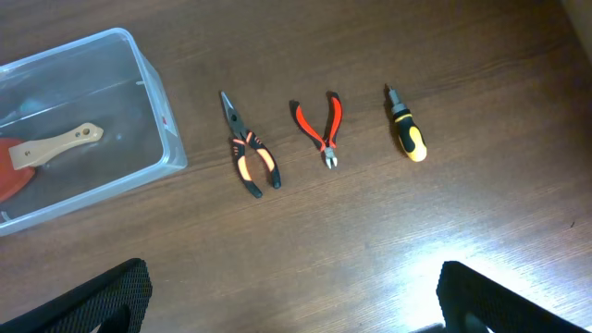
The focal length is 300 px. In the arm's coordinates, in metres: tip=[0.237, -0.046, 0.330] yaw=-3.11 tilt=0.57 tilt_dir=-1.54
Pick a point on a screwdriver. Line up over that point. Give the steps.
Screwdriver: pixel (410, 134)
Spot straight below the gripper: (294, 224)
Gap right in the picture ≈ 0.163 m
Gap up in the picture ≈ 0.127 m
Picture right, in the arm's axes = (cos(yaw), sin(yaw)) = (cos(-3.11), sin(-3.11)) = (-1.000, -0.032)
Picture up, in the arm's axes = (-sin(yaw), cos(yaw)) = (0.032, -1.000)
Move = gap right × picture right + gap up × picture up = 0.163 × (-1.000, -0.032) + 0.127 × (0.032, -1.000) = (-0.159, -0.132) m
Target = tip + move = (0.237, -0.046) + (-0.159, -0.132) = (0.078, -0.178) m
Distance to move = √((-0.159)² + (-0.132)²) = 0.207 m
Lined up before moving (within 0.02 m)? 0.207 ≥ 0.02, so no
